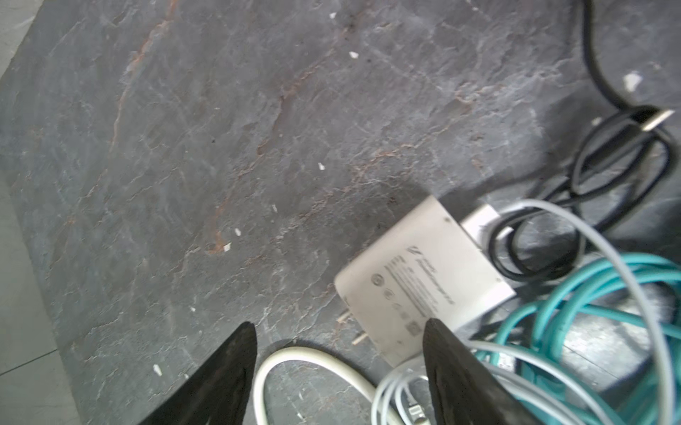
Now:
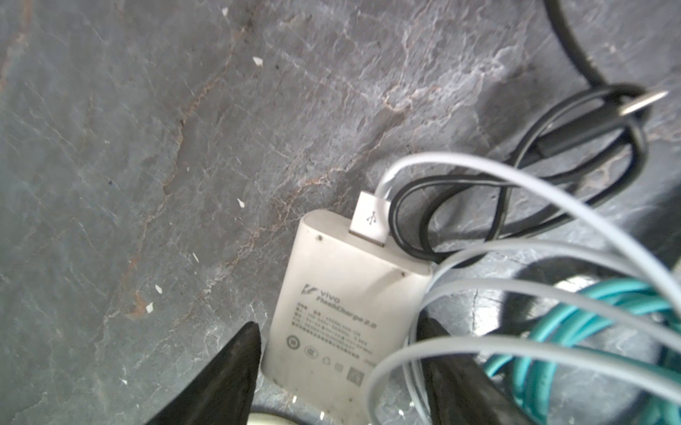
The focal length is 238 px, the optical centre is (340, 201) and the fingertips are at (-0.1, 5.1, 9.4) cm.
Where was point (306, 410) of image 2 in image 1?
[351, 349]
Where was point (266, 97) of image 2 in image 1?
[356, 83]
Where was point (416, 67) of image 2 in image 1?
[486, 69]
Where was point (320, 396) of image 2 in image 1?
[375, 327]
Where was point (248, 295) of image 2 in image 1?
[314, 244]
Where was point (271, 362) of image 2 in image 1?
[350, 284]
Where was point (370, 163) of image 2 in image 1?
[437, 143]
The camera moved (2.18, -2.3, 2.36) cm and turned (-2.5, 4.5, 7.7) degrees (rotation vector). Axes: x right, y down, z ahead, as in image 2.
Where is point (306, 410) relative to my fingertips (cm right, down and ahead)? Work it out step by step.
Match in image 1: (351, 349)
Lens distortion: small
Corrected for the turn = (351, 349) rotated by (2.5, -4.5, -7.7) degrees = (351, 333)
Disparity in y = 333 - 410 = -77 px
Pixels from centre = 333 - 201 = 132 px
Depth = (focal length · move down - pixels from centre · move ahead) / disparity = (238 · (-2.3) - 132 · 2.36) / (-77) = (-547.4 - 311.52) / (-77) = -858.92 / (-77) = 11.2 cm
Right of the camera ≈ -1.6 cm
Down from the camera ≈ 9.2 cm
From the fingertips = (right, down, depth) - fingertips = (-1.6, 9.2, 11.2) - (-0.1, 5.1, 9.4) = (-1.5, 4.1, 1.8) cm
If I closed now, would that point be between the fingertips? no
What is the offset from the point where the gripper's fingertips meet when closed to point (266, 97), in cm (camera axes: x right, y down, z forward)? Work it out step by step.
Match in image 1: (356, 83)
Lens distortion: small
Corrected for the turn = (356, 83) rotated by (2.5, -4.5, -7.7) degrees = (320, 70)
Disparity in x = 320 - 266 = 54 px
Pixels from centre = 320 - 340 = -20 px
Depth = (focal length · move right - pixels from centre · move ahead) / disparity = (238 · 2.18 - (-20) · 2.36) / 54 = (518.84 - (-47.2)) / 54 = 566.04 / 54 = 10.5 cm
Right of the camera ≈ -3.3 cm
Down from the camera ≈ -4.3 cm
From the fingertips = (right, down, depth) - fingertips = (-3.3, -4.3, 10.5) - (-0.1, 5.1, 9.4) = (-3.2, -9.4, 1.1) cm
If I closed now, would that point be between the fingertips? no
